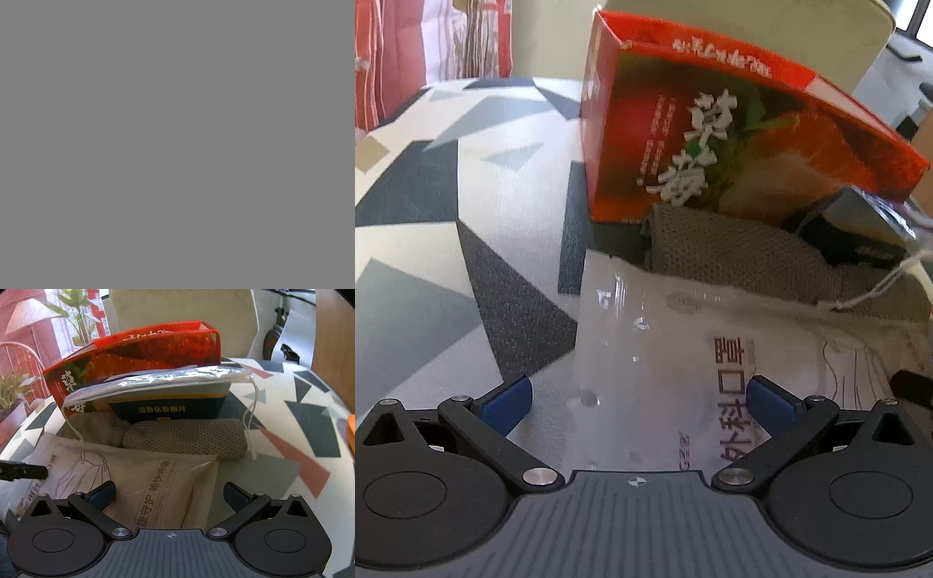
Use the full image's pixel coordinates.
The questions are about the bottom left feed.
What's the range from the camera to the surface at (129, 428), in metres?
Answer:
0.213 meters
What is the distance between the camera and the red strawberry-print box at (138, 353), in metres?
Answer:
0.198 meters
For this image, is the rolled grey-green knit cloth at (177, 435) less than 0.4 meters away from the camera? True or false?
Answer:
true
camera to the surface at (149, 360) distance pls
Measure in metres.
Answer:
0.204 meters
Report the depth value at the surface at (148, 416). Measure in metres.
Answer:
0.215 meters
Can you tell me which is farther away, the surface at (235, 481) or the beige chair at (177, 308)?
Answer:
the beige chair at (177, 308)
